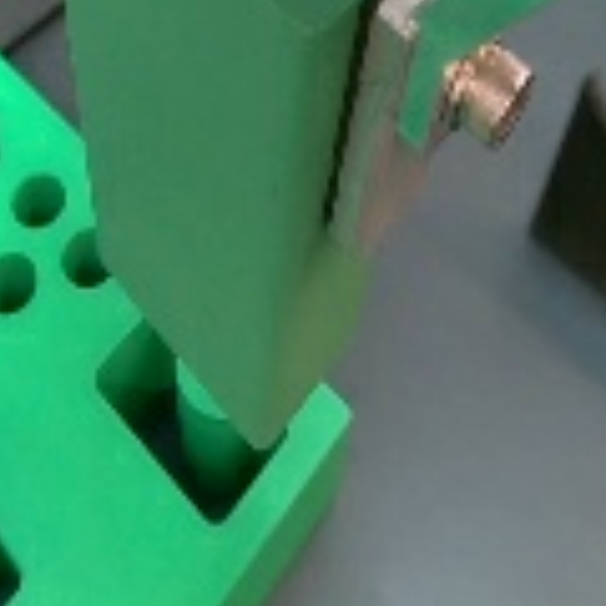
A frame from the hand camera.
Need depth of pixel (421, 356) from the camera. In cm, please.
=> Approximately 35.1 centimetres.
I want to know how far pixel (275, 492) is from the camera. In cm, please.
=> Approximately 26.5 centimetres.
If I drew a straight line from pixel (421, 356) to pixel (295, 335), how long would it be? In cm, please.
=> Approximately 19.8 centimetres.
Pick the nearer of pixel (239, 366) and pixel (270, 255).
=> Pixel (270, 255).
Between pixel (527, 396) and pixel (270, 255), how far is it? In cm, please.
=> Approximately 23.4 centimetres.
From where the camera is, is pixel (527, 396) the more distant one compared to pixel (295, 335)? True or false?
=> True.
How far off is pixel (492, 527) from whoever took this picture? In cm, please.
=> Approximately 32.0 centimetres.
